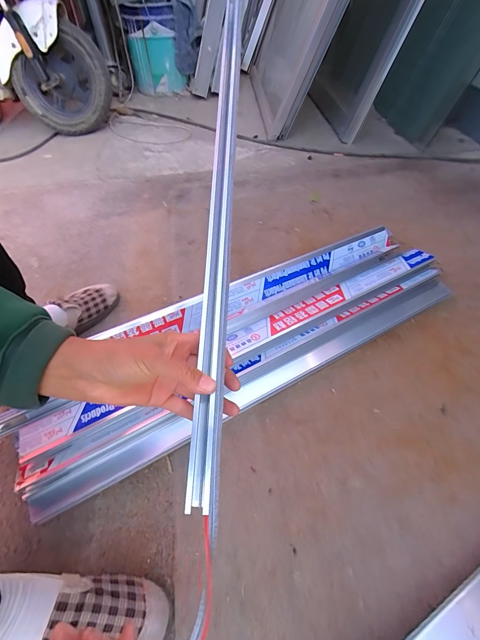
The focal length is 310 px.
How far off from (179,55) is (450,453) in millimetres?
1850

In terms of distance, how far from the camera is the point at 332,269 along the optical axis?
704 millimetres

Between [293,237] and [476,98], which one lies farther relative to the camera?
[476,98]

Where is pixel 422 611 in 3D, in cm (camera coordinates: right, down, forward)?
(21.4, 34.2, 36.4)

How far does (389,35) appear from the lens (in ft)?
2.899

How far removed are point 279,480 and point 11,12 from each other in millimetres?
1634

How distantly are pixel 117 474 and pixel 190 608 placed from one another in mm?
189

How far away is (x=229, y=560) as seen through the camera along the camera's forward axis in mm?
404

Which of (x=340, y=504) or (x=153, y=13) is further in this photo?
(x=153, y=13)

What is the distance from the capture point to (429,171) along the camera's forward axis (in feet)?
3.164

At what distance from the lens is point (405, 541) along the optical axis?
1.341 ft

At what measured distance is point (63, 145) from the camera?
126.1 cm

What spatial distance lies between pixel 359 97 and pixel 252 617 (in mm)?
1480

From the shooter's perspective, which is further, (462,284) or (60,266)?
(60,266)

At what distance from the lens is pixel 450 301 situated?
2.117ft

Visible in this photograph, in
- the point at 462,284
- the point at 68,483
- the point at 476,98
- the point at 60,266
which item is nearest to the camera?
the point at 68,483

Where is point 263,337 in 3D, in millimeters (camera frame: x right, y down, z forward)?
(42, 31, 554)

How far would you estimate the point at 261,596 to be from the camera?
14.93 inches

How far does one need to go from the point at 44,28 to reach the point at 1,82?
284 mm

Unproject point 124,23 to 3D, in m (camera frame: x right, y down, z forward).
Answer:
(-0.510, -1.312, 1.371)

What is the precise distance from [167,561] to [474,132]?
5.074 feet

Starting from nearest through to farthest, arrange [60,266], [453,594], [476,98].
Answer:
1. [453,594]
2. [60,266]
3. [476,98]

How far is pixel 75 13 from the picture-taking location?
1421 millimetres
